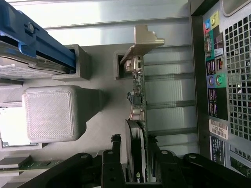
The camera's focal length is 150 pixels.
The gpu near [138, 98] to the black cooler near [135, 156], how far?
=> 5.4 cm
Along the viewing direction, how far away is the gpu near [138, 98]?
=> 14.9 cm
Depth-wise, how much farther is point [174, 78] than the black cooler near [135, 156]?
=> 7.9 cm
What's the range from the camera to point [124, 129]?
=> 21.7 cm
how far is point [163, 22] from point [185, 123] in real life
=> 14.7 cm
